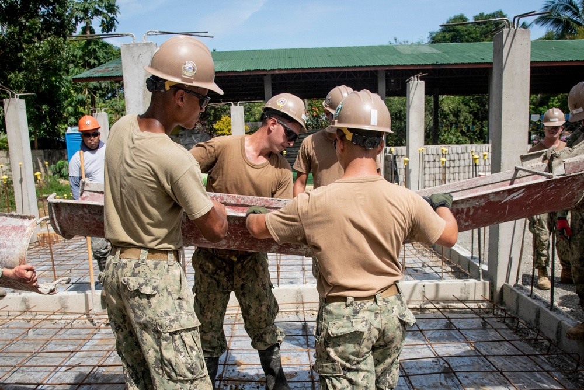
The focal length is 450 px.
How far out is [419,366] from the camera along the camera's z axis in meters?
3.18

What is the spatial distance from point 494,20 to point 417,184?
14.6ft

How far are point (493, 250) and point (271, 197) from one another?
2.56m

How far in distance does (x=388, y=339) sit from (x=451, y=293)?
280 cm

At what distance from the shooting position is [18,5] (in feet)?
49.0

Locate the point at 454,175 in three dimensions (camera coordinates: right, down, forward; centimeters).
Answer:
(425, -51, 1183)

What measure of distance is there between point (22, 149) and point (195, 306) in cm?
569

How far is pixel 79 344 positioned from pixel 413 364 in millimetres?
2600

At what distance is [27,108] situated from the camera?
15.9 m

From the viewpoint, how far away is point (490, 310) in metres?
4.10

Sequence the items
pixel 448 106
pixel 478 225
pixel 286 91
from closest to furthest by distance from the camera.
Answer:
pixel 478 225, pixel 286 91, pixel 448 106

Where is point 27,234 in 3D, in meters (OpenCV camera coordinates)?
(-1.29, 0.19, 2.21)

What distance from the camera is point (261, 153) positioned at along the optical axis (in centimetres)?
275

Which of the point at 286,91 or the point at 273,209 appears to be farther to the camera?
the point at 286,91

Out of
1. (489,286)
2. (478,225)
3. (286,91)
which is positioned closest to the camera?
(478,225)

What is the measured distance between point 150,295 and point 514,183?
2.61 metres

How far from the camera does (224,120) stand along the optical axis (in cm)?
1845

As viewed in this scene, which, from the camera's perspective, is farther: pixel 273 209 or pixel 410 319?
pixel 273 209

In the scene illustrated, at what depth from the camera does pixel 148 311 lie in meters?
1.81

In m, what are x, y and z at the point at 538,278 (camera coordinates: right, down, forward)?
(2.67, 0.90, 4.91)

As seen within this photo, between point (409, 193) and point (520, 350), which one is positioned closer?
point (409, 193)

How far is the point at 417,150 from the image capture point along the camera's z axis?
867 cm

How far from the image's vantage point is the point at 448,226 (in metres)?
1.83
